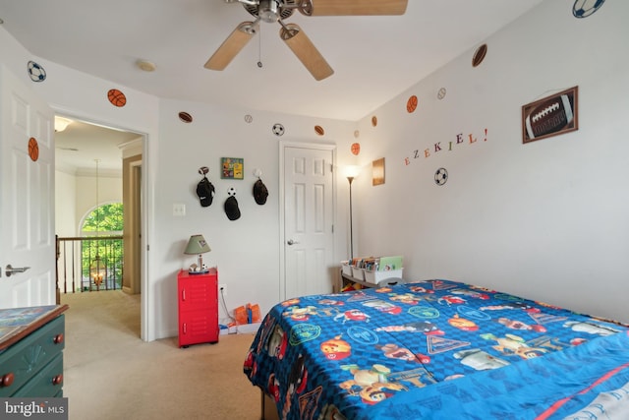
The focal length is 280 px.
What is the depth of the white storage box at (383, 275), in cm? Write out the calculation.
Opposite edges: (364, 278), (402, 275)
Actual span ≈ 35.2 cm
Span in the image = sqrt((402 - 364)^2 + (278 - 275)^2) = 38 px
Depth = focal length * actual span / span in the image = 280 * 35.2 / 38 = 259.4 cm
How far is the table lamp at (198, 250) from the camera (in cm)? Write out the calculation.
Opposite edges: (200, 234), (193, 273)
Actual span ≈ 38.9 cm
Span in the image = sqrt((200 - 193)^2 + (273 - 234)^2) = 40 px
Depth = focal length * actual span / span in the image = 280 * 38.9 / 40 = 272.3 cm
